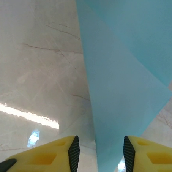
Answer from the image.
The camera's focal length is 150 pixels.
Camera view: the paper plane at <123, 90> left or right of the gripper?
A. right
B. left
A
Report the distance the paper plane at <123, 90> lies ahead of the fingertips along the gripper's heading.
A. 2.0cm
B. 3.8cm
B
